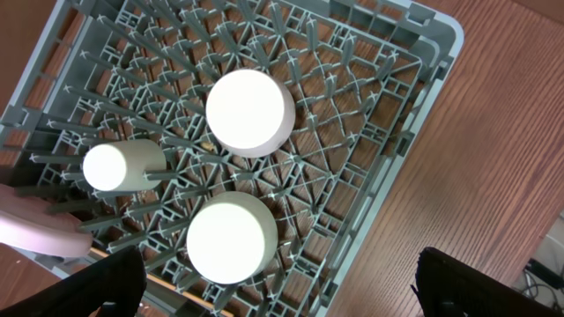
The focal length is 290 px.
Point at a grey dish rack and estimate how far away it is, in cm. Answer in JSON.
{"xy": [132, 57], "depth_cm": 45.8}
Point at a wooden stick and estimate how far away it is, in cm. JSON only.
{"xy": [165, 284], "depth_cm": 41.7}
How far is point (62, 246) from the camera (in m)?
0.33
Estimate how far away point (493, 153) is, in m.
0.40
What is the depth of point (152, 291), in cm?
39.6
